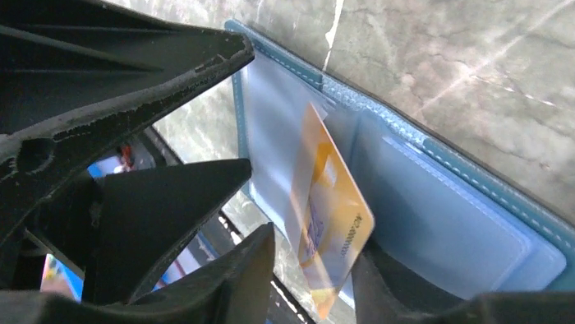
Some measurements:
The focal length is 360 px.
distance from fingertips to the yellow-gold card at pixel (332, 213):
0.02 m
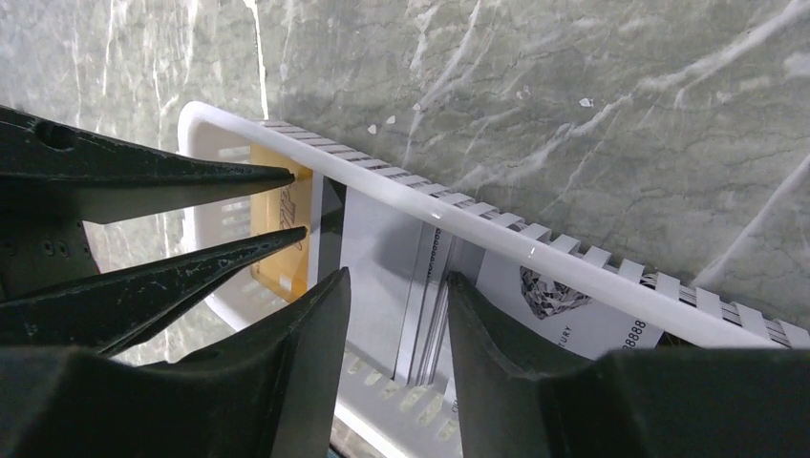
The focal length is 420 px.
distance from fingertips to the white slatted basket at pixel (478, 232):
0.05 m
